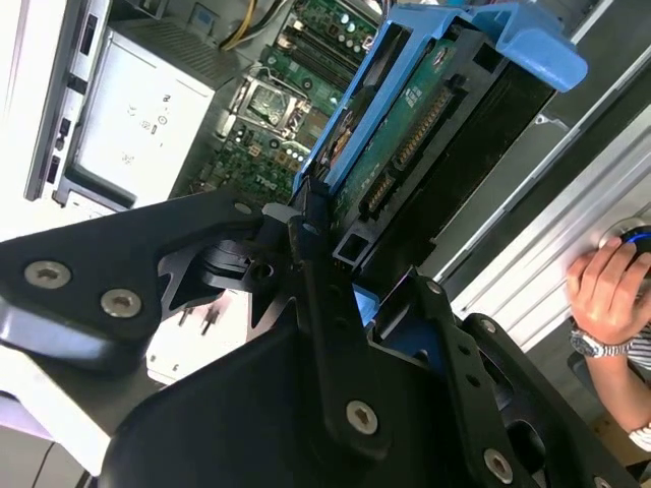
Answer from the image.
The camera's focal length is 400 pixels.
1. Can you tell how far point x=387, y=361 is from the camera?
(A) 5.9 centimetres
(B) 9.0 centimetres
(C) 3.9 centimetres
B
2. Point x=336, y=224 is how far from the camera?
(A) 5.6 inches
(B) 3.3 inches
A
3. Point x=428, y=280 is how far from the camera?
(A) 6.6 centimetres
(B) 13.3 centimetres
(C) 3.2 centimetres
B
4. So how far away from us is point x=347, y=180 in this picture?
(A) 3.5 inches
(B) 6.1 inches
B
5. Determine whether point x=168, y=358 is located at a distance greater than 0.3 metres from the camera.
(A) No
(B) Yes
B
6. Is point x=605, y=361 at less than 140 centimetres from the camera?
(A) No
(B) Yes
B
